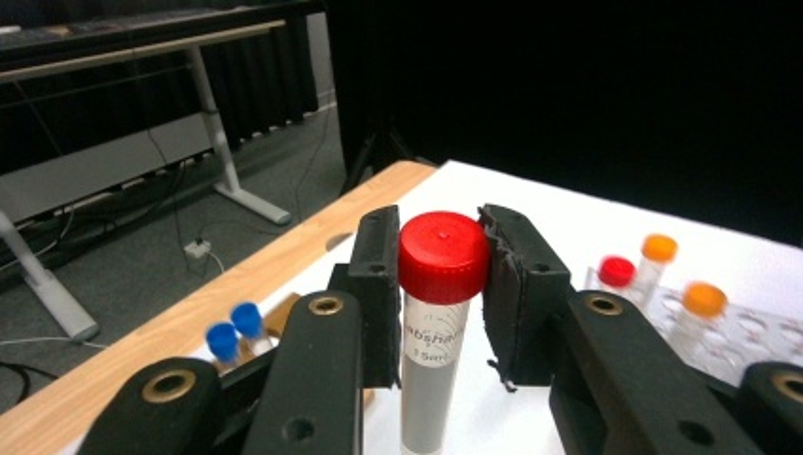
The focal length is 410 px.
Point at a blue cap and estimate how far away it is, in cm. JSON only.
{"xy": [222, 336], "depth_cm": 22.8}
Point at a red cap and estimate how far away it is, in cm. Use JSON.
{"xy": [442, 237], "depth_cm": 8.9}
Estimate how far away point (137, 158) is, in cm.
150.1
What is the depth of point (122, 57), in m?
0.936
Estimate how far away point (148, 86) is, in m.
1.765
